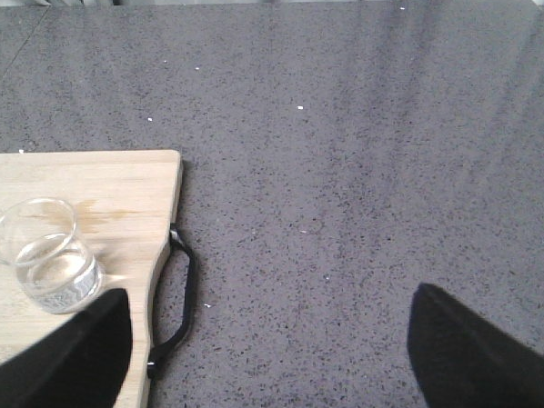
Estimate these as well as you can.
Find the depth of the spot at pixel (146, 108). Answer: Along the camera's viewing axis, the spot at pixel (146, 108) is 46 centimeters out.
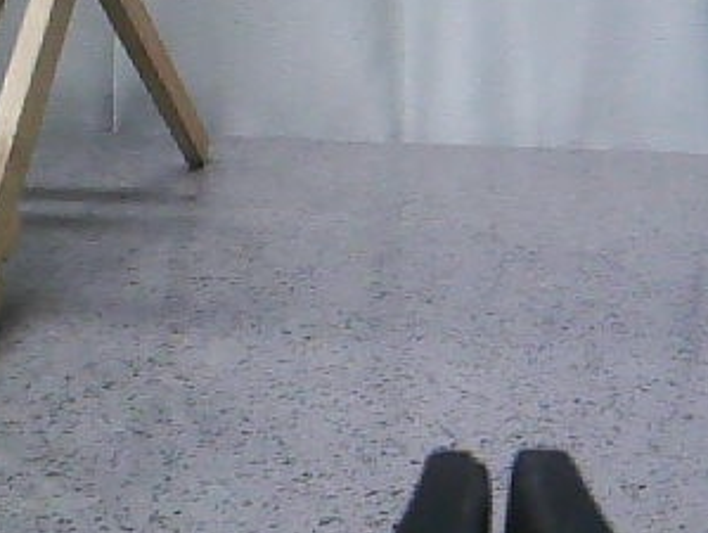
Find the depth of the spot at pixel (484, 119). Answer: Along the camera's viewing axis, the spot at pixel (484, 119) is 71 centimeters out.
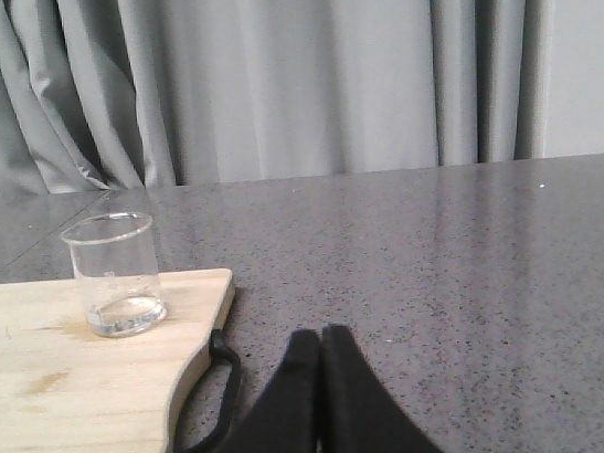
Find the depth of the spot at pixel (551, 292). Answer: Along the camera's viewing axis, the spot at pixel (551, 292) is 36 centimeters out.
